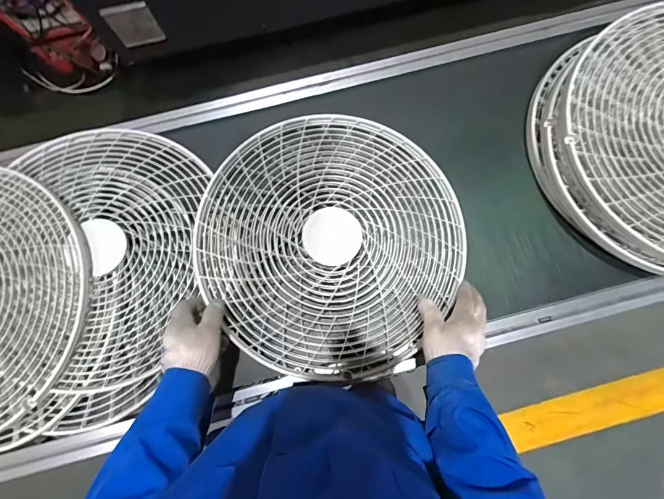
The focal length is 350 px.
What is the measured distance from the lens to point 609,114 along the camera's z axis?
569 millimetres

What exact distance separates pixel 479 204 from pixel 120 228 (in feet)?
2.629

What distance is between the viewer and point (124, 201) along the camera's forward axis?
62.3 cm

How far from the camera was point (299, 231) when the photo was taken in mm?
594

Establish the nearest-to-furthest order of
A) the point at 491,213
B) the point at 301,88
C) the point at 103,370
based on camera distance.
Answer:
the point at 103,370
the point at 301,88
the point at 491,213

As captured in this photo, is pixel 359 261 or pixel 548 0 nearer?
pixel 359 261

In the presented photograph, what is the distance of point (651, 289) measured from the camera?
61.2 centimetres

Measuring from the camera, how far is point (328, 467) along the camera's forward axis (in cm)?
32.5

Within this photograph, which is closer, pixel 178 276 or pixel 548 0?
pixel 178 276

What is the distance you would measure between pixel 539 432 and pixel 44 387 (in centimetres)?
156.6

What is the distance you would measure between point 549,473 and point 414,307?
53.31 inches

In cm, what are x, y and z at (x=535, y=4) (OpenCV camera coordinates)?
(81.3, -97.8, 138.2)

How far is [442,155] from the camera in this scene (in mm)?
872

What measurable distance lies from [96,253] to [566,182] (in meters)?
0.816

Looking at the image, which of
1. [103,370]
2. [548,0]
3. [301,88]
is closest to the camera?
[103,370]

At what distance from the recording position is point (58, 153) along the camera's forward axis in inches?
24.63

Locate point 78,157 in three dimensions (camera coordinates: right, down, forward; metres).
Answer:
(-0.462, -0.168, 0.628)

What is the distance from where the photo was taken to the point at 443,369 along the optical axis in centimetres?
46.9

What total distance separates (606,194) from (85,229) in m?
0.861

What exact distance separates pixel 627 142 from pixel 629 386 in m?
1.354

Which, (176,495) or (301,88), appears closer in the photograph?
(176,495)

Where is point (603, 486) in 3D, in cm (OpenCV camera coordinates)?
(107.1, 93.7, 136.7)

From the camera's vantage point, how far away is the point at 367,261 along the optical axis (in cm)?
58.6
